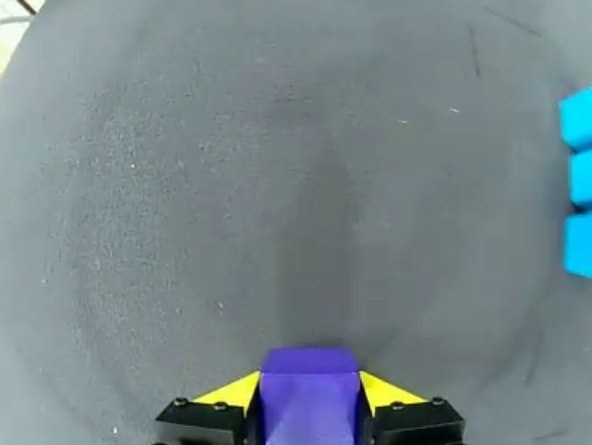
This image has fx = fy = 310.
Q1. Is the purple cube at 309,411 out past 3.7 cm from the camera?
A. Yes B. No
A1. A. Yes

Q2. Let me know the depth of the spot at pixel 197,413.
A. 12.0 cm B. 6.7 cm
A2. B. 6.7 cm

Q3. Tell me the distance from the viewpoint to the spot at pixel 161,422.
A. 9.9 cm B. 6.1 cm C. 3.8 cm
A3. B. 6.1 cm

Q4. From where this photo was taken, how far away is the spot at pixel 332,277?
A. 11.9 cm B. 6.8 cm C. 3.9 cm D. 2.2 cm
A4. A. 11.9 cm

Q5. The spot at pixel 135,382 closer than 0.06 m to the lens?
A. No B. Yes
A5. A. No

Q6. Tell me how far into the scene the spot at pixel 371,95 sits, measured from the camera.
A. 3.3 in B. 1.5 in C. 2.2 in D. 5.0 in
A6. D. 5.0 in

